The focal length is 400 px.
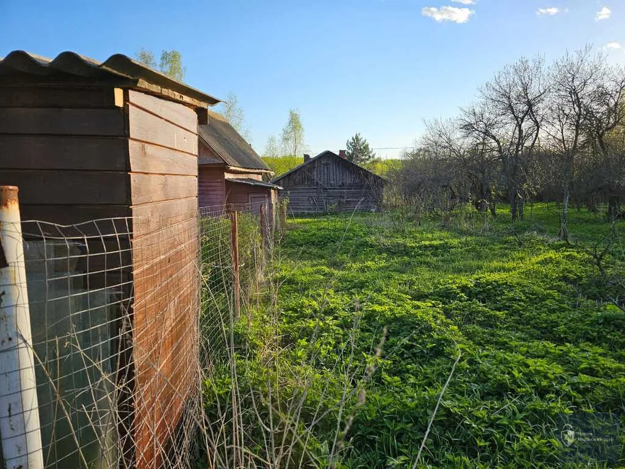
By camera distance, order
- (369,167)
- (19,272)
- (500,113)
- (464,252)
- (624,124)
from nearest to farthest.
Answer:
(19,272), (464,252), (624,124), (500,113), (369,167)

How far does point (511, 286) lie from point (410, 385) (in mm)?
4335

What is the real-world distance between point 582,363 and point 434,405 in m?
1.94

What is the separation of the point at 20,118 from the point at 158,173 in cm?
83

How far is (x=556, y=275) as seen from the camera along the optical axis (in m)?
7.91

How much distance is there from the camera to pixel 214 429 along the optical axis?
3.57 m

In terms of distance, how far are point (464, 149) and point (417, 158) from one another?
36.8 ft

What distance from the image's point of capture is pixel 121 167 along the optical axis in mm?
2340

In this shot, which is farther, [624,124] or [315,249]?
[624,124]

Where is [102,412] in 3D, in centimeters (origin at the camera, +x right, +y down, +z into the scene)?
(-126, 106, 237)

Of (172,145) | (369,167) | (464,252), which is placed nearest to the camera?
(172,145)

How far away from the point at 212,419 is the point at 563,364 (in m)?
3.66

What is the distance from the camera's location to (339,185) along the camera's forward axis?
31781 millimetres

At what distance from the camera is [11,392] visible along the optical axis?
1.59 meters

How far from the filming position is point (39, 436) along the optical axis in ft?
5.65

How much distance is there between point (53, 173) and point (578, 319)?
6.40 metres

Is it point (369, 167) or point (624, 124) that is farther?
point (369, 167)

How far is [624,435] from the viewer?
10.2ft

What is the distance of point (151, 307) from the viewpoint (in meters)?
2.68

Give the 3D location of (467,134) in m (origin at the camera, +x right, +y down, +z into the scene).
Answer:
(9.96, -6.40, 25.44)

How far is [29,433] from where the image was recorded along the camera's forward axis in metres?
1.68

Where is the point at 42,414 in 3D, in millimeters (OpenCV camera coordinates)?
(-1482, 989, 2176)

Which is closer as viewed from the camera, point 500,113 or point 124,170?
point 124,170
